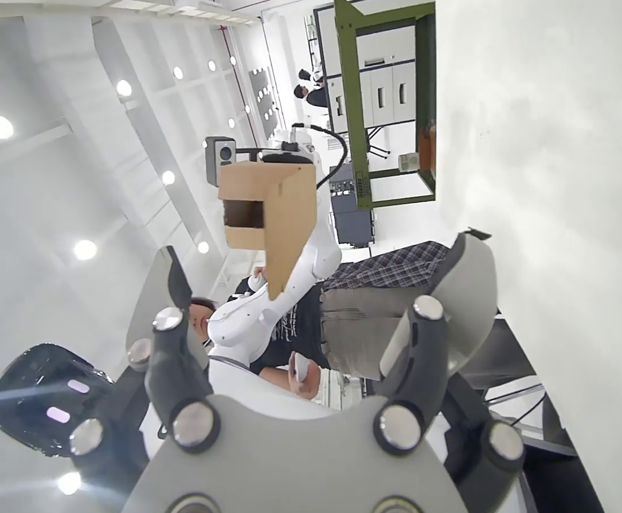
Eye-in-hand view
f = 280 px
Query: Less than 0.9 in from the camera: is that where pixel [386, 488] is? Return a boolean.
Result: false
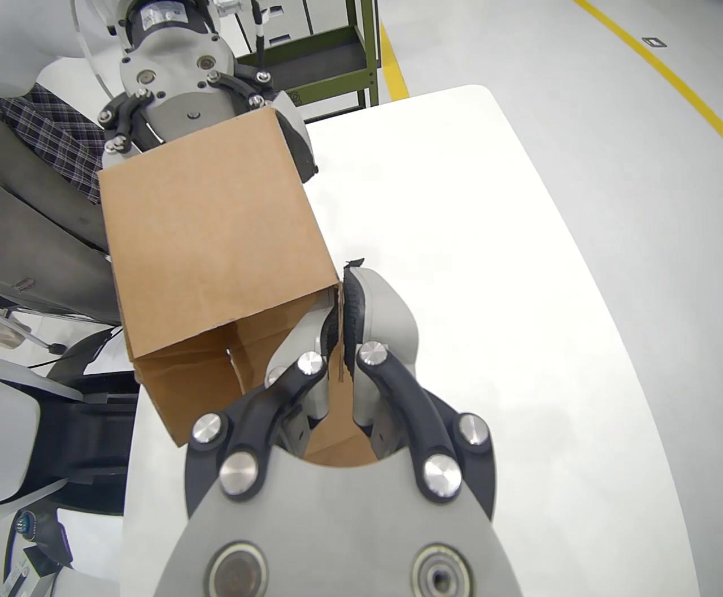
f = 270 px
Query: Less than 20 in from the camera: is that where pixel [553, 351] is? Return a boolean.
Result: true
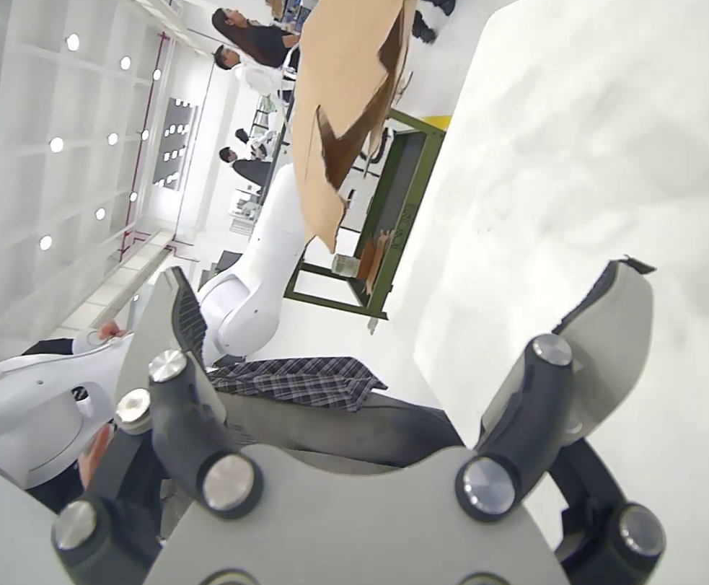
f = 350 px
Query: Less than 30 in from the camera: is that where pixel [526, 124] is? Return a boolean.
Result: true
